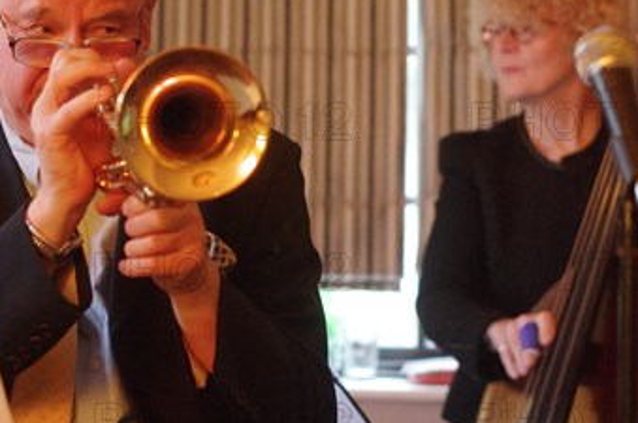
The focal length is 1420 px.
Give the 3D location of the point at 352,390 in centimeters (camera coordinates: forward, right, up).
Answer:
(383, 9, -48)

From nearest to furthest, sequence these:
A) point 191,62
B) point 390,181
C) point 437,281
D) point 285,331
point 191,62
point 285,331
point 437,281
point 390,181

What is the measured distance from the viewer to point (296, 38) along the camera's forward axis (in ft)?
13.4

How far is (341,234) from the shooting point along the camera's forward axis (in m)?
4.03

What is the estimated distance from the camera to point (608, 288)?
2.55 meters

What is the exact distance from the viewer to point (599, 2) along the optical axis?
319 cm

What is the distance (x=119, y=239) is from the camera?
6.01 ft

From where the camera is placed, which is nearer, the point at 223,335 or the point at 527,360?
the point at 223,335

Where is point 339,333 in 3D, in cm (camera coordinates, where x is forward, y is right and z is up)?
(412, 6, -35)

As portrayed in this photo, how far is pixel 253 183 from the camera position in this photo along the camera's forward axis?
1.99 meters

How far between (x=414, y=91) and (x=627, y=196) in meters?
2.05

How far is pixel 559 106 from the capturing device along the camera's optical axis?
3122 mm

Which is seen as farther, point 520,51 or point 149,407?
point 520,51

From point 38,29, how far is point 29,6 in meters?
0.03

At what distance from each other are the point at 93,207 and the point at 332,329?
2.15 meters

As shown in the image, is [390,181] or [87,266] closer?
[87,266]

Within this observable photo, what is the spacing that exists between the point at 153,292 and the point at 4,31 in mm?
393

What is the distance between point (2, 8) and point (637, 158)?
883mm

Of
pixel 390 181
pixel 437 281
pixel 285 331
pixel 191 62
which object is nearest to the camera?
pixel 191 62

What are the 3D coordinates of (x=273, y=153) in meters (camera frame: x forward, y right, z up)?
(2.01, -0.06, 0.08)

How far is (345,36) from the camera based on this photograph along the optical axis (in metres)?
4.08

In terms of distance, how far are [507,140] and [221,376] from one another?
1.57 m

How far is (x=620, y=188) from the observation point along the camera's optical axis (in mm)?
2536
